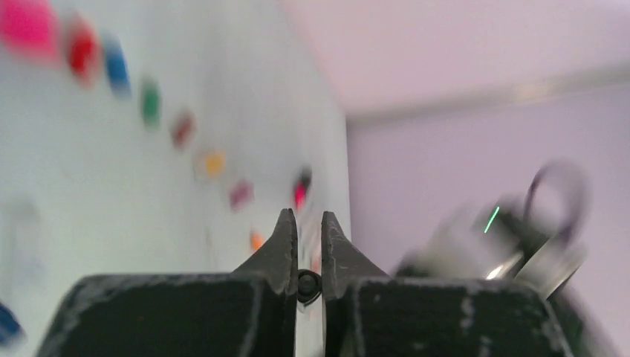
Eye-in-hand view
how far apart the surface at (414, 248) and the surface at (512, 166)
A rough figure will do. 331 millimeters
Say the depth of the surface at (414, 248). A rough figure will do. 861 millimeters
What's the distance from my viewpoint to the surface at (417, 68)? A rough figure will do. 769 millimeters
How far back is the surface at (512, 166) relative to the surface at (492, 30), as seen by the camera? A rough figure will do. 180 millimeters
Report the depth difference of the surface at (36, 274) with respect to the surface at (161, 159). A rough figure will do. -95 millimeters
